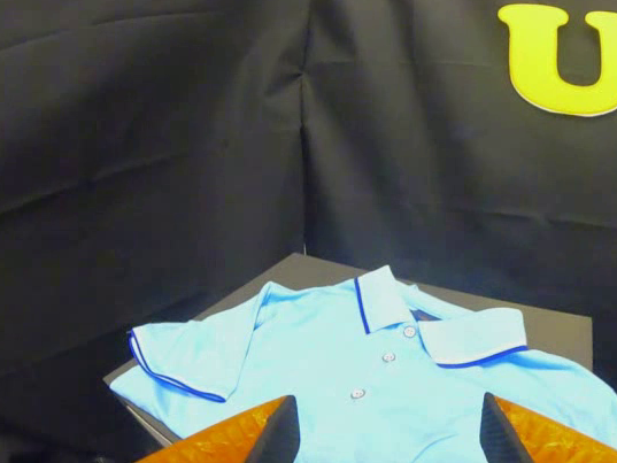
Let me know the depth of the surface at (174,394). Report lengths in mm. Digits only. 263
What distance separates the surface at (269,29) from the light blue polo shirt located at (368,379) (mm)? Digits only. 864
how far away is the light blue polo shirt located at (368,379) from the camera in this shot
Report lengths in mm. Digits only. 246
